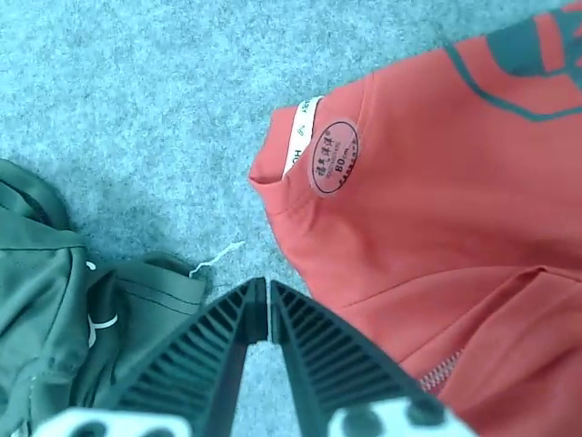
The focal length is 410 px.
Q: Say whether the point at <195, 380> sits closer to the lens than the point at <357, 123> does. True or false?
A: True.
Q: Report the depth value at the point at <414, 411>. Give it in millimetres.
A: It's roughly 75 mm from the lens.
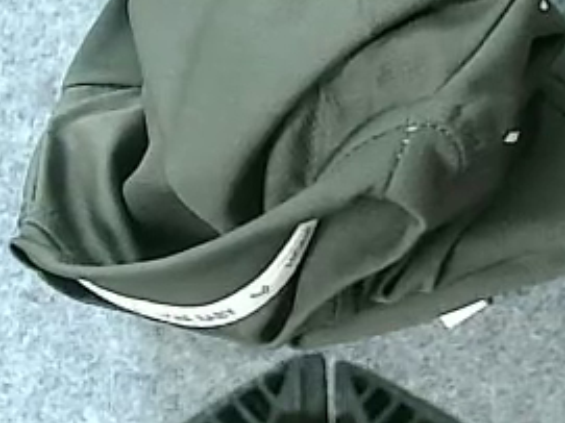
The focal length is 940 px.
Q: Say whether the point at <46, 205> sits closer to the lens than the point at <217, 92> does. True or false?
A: False.
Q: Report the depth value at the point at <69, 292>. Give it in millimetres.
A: It's roughly 261 mm from the lens.
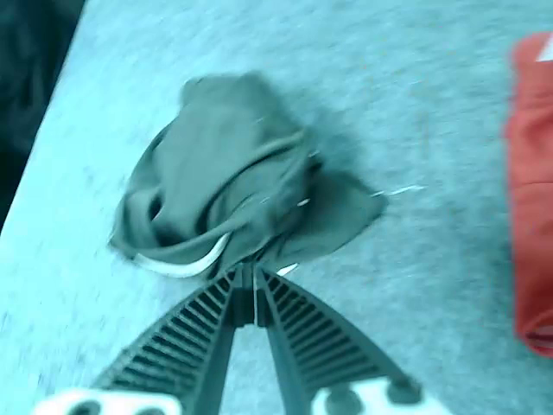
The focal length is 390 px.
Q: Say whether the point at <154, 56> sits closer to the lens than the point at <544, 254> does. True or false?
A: False.
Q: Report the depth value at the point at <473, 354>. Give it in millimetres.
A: It's roughly 213 mm from the lens.
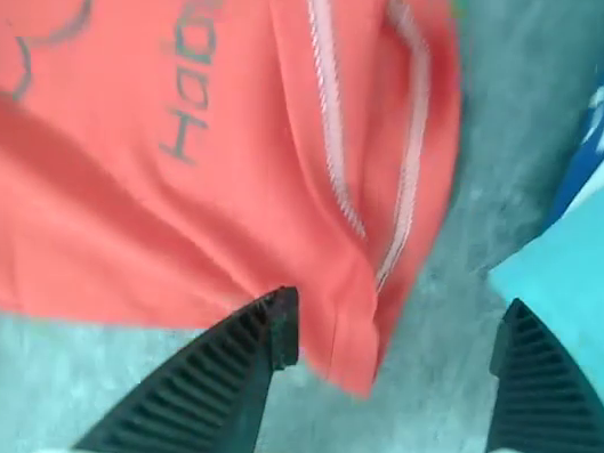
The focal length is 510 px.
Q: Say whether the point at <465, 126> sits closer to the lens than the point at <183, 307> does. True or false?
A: True.
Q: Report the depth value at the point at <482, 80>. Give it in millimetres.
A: It's roughly 174 mm from the lens.
